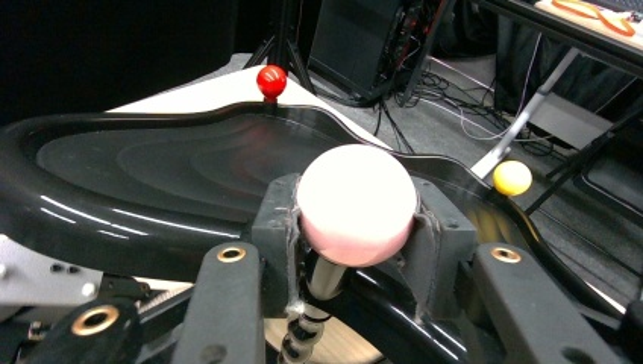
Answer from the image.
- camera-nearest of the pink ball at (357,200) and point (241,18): The pink ball at (357,200)
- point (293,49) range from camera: 149cm
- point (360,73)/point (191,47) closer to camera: Point (191,47)
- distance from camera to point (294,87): 59cm
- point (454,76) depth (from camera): 210cm
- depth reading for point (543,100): 138cm
